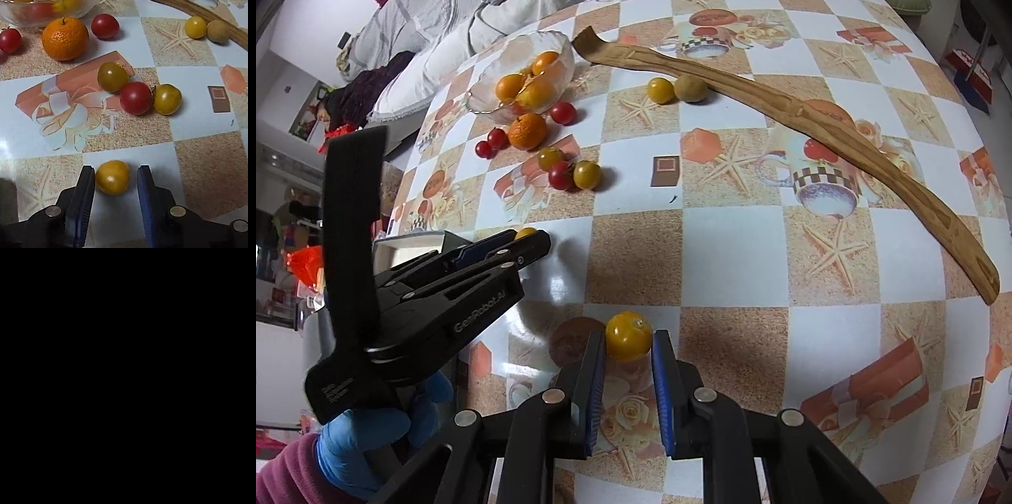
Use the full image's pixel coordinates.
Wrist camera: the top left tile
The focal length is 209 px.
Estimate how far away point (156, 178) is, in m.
0.138
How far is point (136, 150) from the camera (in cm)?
14.4
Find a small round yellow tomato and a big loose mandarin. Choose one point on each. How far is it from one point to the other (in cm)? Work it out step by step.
Small round yellow tomato: pixel (112, 178), depth ≈ 12.0 cm
Big loose mandarin: pixel (65, 39), depth ≈ 13.9 cm
Difference across the image ≈ 9.8 cm
Depth difference = 13.9 - 12.0 = 1.9 cm
Distance = sqrt(difference across the image^2 + depth difference^2) = sqrt(9.8^2 + 1.9^2) = 10.0 cm
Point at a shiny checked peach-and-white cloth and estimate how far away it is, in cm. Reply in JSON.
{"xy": [208, 154], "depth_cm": 14.8}
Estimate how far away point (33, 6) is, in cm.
13.0
